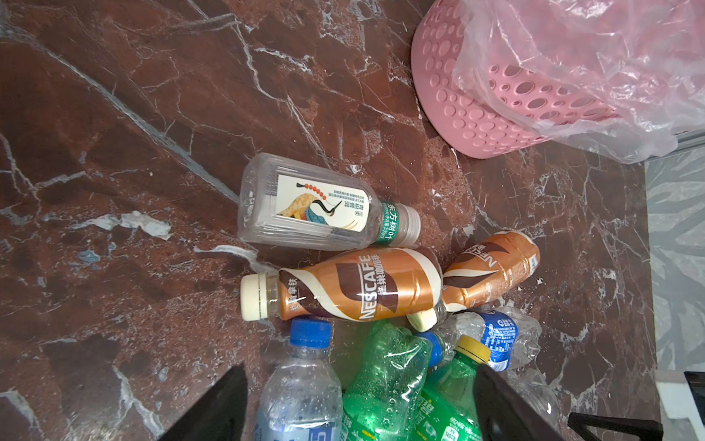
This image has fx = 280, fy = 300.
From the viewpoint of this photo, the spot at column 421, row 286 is 23.2cm away.
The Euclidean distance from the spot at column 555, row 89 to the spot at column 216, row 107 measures 28.0cm.
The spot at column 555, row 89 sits 21.9cm from the camera.
